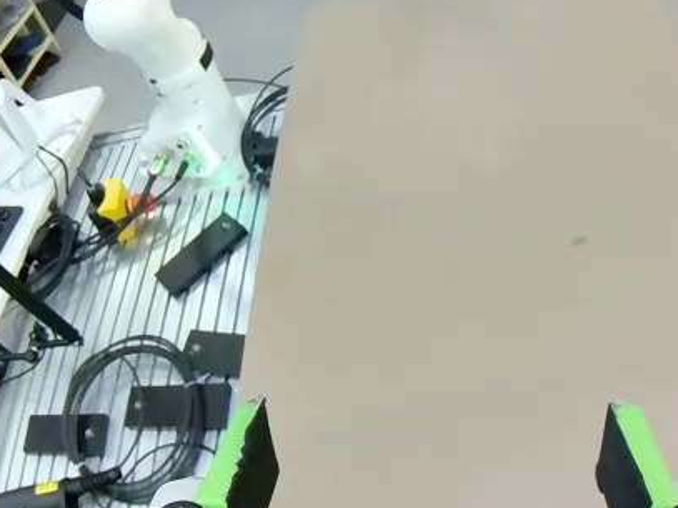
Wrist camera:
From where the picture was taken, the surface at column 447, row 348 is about 55.9cm away.
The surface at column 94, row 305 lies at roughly 93.0cm from the camera.
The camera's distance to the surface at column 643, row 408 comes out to 46.8cm.
